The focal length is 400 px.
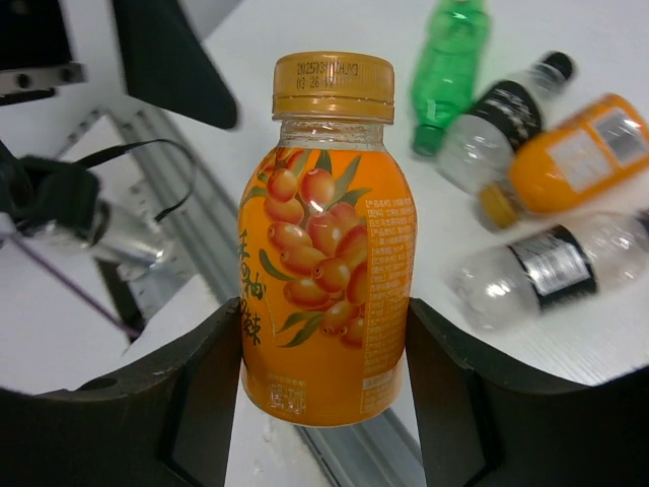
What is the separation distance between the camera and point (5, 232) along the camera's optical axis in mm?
679

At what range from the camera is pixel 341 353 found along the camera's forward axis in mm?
121

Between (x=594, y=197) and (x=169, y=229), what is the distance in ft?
1.516

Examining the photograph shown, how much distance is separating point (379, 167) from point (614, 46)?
37.7 centimetres

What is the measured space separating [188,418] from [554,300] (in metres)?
0.263

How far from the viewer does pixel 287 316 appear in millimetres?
120

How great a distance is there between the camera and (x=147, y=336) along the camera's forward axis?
0.471 metres

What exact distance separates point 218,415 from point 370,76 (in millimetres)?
106

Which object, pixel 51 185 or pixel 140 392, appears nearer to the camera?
pixel 140 392

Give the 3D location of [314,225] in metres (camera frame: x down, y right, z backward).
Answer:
(-0.006, -0.004, -0.114)

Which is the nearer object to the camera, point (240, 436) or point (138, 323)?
point (240, 436)

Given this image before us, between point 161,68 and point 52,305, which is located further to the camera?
point 52,305

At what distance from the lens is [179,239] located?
50.6 centimetres

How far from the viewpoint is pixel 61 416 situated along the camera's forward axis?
4.7 centimetres

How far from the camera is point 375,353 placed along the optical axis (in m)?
0.126

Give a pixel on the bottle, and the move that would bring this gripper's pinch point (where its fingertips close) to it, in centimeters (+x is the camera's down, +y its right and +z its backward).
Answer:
(330, 254), offset (-2.1, 0.2, 3.5)

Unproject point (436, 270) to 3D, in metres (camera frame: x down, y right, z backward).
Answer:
(0.022, 0.096, -0.357)

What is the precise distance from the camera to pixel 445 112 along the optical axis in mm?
369
